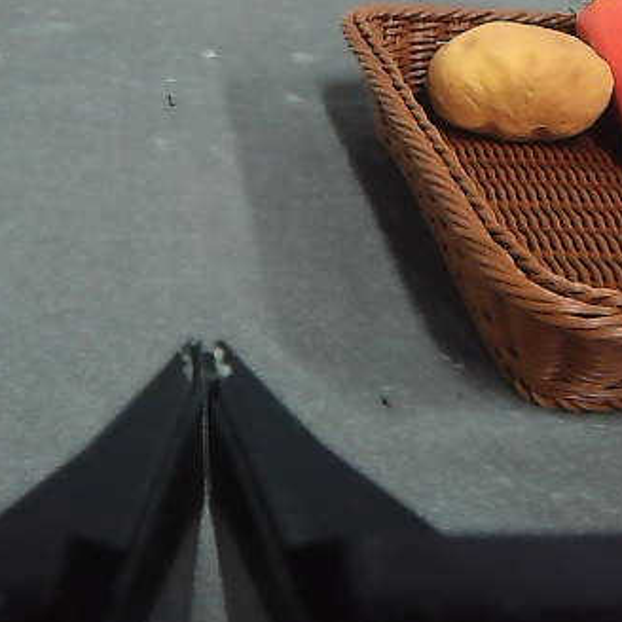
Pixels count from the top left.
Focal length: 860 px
Input: In the photo, does the rounded yellow-orange potato lie right or left of the carrot?
Output: left
Input: Please say whether the rounded yellow-orange potato is narrow enough for gripper fingers that open to 5 inches.
Output: yes
Input: To head to the carrot, should the wicker basket near (611, 298) move down or up in the image?
Output: up
Input: The wicker basket near (611, 298) won't move. To reach it, does the rounded yellow-orange potato go up or down in the image?
Output: down
Input: Look at the carrot. Is the wicker basket near (611, 298) farther from the camera than that, or closer?
Output: closer
